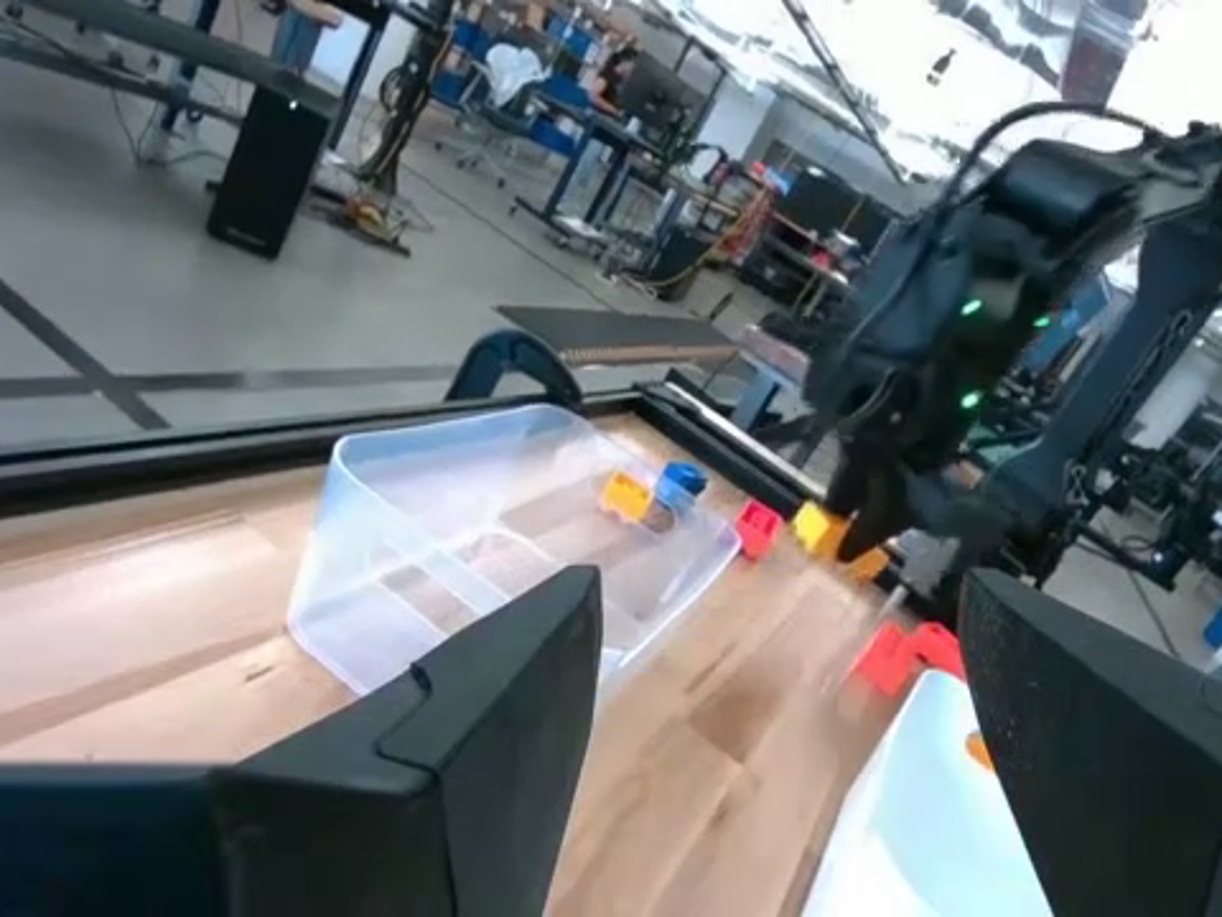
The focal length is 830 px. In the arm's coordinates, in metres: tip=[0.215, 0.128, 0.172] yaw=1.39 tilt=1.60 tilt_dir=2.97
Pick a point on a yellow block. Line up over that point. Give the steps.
Yellow block: pixel (627, 497)
Going straight down, the gripper lands: below the picture
Error right in the picture: about 0.000 m
Error up in the picture: about 0.366 m
Picture right, in the arm's axes = (cos(yaw), sin(yaw)) = (cos(1.39), sin(1.39)) = (0.180, 0.984)
Picture up, in the arm's axes = (-sin(yaw), cos(yaw)) = (-0.984, 0.180)
Move = error right * picture right + error up * picture up = 0.000 * (0.180, 0.984) + 0.366 * (-0.984, 0.180) = (-0.360, 0.066) m
Target = tip + move = (0.215, 0.128) + (-0.360, 0.066) = (-0.145, 0.194) m
Length of the move = sqrt((-0.360)^2 + 0.066^2) = 0.366 m
Lined up to begin with (within 0.02 m)? 0.366 >= 0.02, so no
